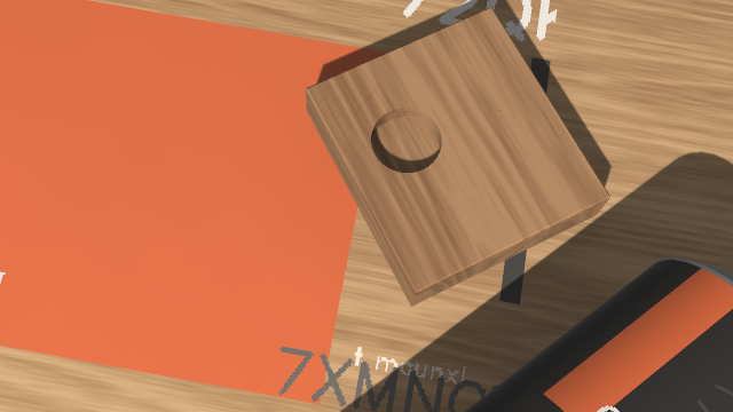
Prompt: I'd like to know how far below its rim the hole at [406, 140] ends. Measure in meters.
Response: 0.006

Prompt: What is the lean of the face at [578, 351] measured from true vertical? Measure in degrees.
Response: 36

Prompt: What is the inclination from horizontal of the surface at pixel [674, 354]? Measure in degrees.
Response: 22

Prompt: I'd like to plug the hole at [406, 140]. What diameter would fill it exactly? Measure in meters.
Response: 0.018

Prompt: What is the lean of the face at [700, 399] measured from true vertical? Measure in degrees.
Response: 89

